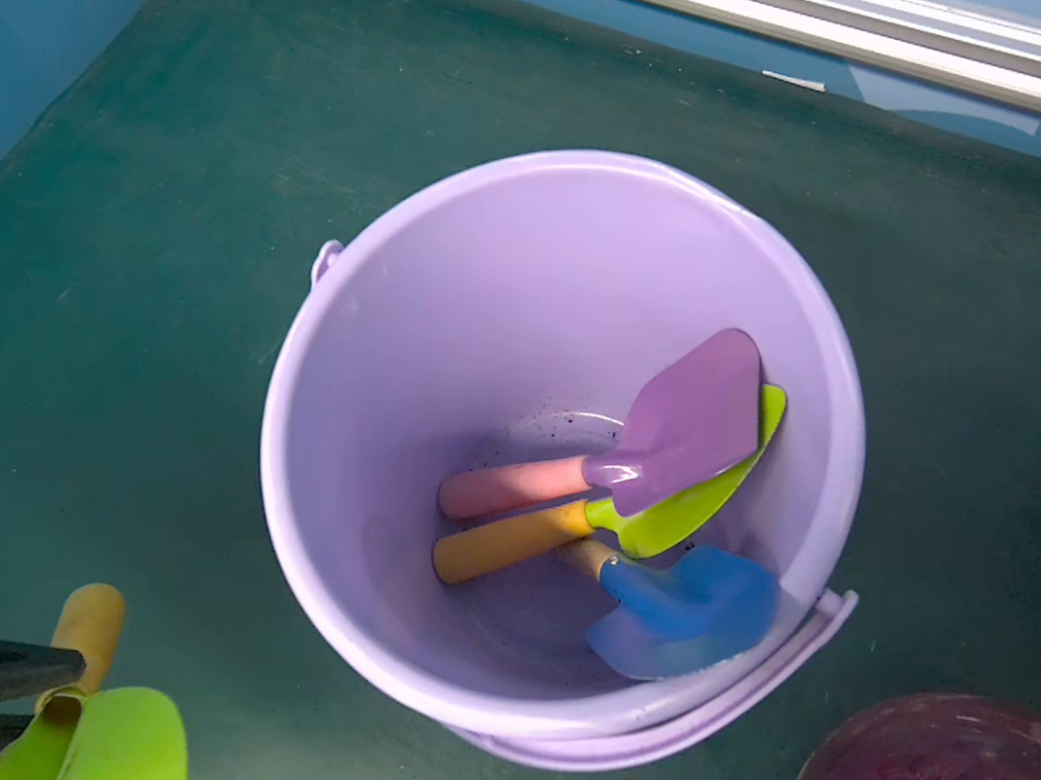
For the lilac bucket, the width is 20.7 cm.
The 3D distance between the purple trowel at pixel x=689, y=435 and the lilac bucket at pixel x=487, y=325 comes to 11.1 cm.
